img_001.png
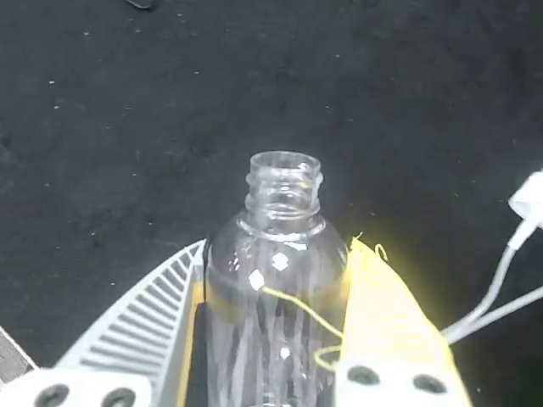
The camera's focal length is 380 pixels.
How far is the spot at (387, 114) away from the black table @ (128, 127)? 137 mm
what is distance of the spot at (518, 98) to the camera 184 mm
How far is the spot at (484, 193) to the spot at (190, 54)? 164 mm
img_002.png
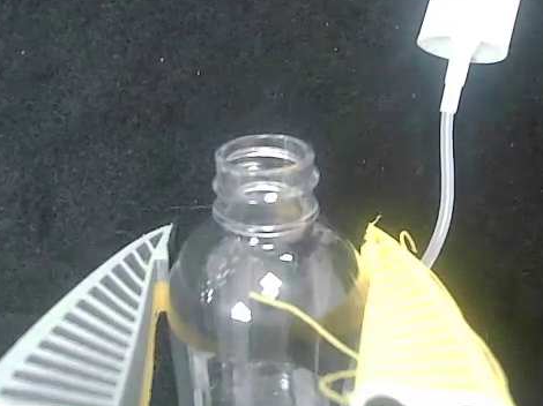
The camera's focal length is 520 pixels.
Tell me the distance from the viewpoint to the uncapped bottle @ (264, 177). 110 mm
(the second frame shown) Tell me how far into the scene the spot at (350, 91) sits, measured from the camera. 155 mm
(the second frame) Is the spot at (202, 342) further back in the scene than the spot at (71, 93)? No
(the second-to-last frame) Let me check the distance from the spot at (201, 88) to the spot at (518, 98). 157 mm
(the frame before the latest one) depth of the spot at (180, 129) 208 mm
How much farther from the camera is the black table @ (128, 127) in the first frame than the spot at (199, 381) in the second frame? 99 mm
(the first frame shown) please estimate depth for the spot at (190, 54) 208 mm
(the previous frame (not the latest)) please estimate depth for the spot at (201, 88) 207 mm
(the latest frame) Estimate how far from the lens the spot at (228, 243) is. 113 mm
